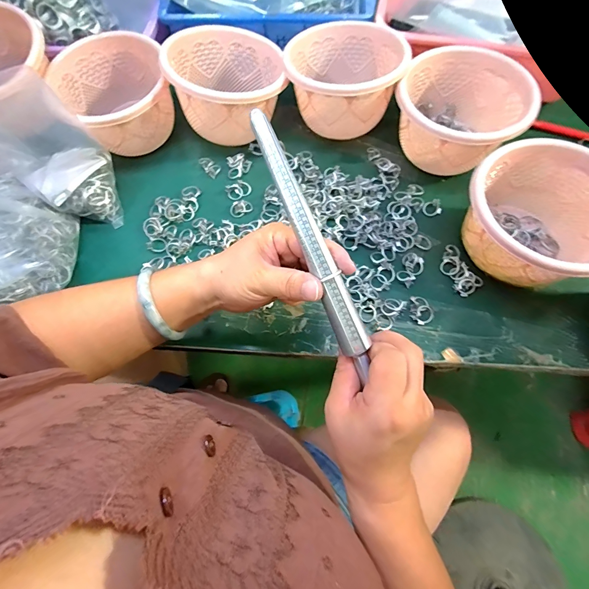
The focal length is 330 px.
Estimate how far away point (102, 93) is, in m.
0.389
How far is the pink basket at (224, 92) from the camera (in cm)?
42.9
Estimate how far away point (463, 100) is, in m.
0.361
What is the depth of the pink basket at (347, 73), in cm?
42.4
